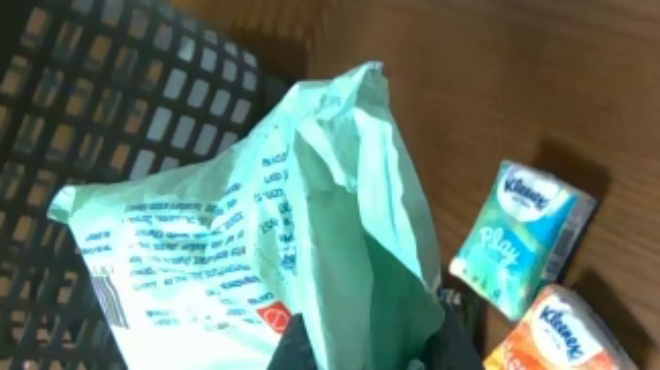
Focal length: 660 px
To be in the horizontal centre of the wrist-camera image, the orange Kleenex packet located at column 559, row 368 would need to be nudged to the left.
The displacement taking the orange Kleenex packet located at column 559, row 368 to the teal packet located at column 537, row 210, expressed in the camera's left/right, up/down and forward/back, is 0.000m left, 0.070m up and 0.039m forward.
